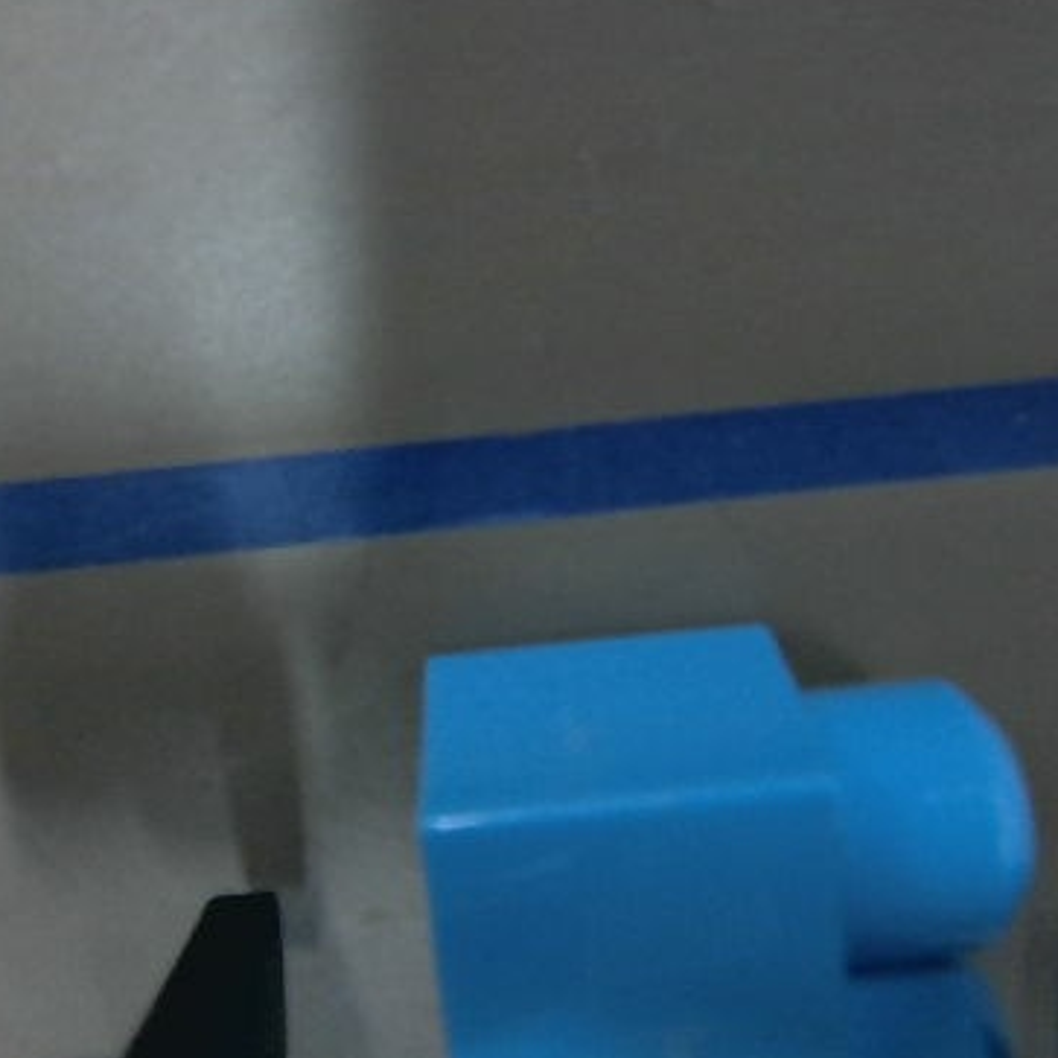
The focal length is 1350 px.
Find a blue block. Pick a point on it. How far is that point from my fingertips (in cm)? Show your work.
Where the fingertips would meet: pixel (680, 916), depth ~ 16.0 cm
Blue block: pixel (706, 875), depth ~ 12.3 cm
Forward = object depth - fingertip depth = 12.3 - 16.0 = -3.7 cm
Right of the fingertips ~ -0.1 cm
Down from the fingertips ~ -1.7 cm
Distance = sqrt(forward**2 + right**2 + down**2) = sqrt((-3.7)**2 + (-0.1)**2 + (-1.7)**2) = 4.1 cm
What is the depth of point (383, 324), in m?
0.14
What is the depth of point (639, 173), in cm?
13.5
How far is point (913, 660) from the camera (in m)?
0.15
